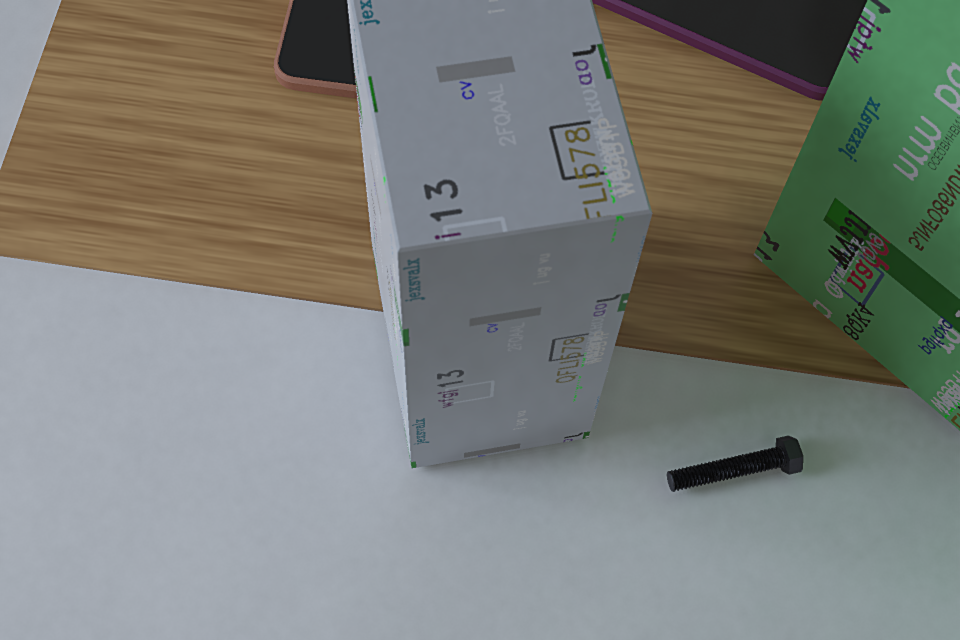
How far apart, point to point, are the box near (496, 215) and the surface at (576, 270)? (in cm) Roughly is fine. Answer: 3cm.
Which is the more distant of the surface at (225, 90) and the bolt near (740, 465)? Answer: The surface at (225, 90).
Tell me the distance between the camera and the box near (496, 215). (in cm) Roughly is fine. Answer: 33cm.
Distance of the surface at (469, 125) from the lens? (in cm) Roughly is fine. Answer: 34cm.
In this picture, how far from the camera is the surface at (2, 193)? (in cm) Roughly is fine. Answer: 52cm.
The surface at (586, 593) closer than 20cm to the lens? Reply YES or NO. Answer: NO.
What distance separates the surface at (632, 3) from the camera? (in cm) Roughly is fine. Answer: 56cm.
Can you see whether the surface at (516, 449) or the surface at (576, 270) is farther from the camera? Answer: The surface at (516, 449).
